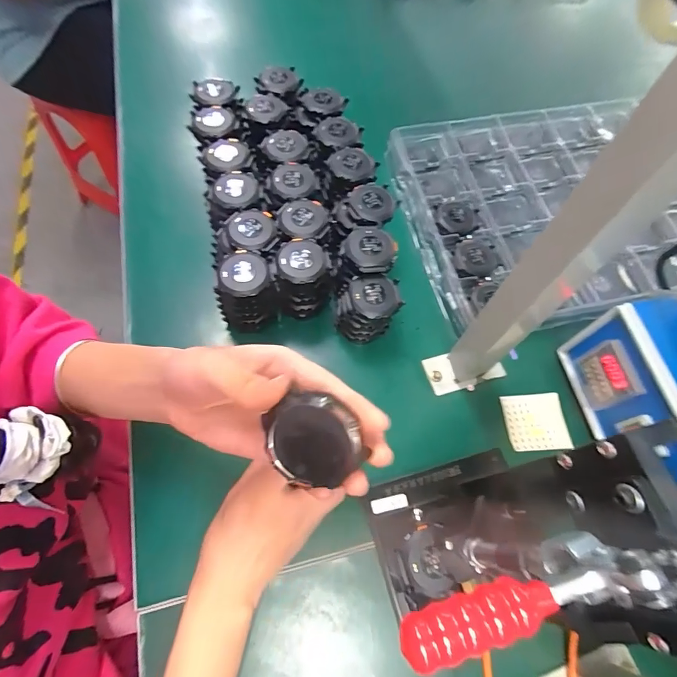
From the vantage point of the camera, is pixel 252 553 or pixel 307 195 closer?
pixel 252 553

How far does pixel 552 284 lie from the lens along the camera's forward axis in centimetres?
25.4

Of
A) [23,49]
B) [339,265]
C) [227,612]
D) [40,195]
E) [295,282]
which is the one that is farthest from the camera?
[40,195]

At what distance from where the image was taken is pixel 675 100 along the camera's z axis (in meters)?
0.16

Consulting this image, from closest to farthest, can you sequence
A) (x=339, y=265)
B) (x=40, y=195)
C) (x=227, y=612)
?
(x=227, y=612) < (x=339, y=265) < (x=40, y=195)

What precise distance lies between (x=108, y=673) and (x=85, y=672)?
0.02 m

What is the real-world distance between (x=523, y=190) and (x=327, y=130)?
25.3cm

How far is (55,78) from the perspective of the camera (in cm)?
88.6

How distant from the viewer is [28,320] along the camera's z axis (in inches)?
12.53

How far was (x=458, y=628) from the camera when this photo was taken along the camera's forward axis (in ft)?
0.51

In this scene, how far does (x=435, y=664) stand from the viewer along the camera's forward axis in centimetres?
15.2

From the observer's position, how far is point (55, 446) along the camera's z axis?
0.853 feet

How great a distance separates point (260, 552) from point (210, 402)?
0.14m

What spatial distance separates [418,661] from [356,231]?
337 mm

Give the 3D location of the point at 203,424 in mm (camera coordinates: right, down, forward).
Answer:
(-83, 53, 250)

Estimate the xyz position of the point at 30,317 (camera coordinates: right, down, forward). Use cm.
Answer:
(-24.3, -1.7, 32.1)

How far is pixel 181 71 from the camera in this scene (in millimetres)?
903

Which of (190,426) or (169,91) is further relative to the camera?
(169,91)

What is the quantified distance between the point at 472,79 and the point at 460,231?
755 millimetres

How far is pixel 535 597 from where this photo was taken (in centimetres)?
15.8

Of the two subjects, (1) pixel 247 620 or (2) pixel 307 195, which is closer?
(1) pixel 247 620

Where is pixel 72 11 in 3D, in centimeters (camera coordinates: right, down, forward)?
(-50.0, -61.5, 76.2)

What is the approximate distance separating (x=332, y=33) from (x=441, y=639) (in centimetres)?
112.8
